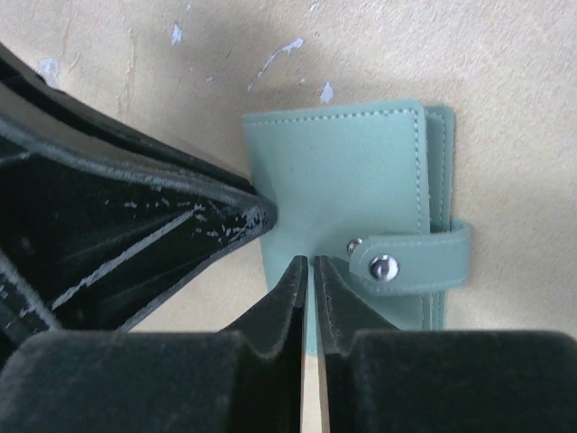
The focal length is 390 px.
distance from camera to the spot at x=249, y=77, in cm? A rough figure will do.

16

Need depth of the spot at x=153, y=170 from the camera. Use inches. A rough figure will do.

5

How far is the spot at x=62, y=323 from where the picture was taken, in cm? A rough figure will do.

11

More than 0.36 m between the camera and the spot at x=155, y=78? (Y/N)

N

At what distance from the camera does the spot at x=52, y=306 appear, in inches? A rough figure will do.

4

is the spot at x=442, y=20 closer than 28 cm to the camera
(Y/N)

Y

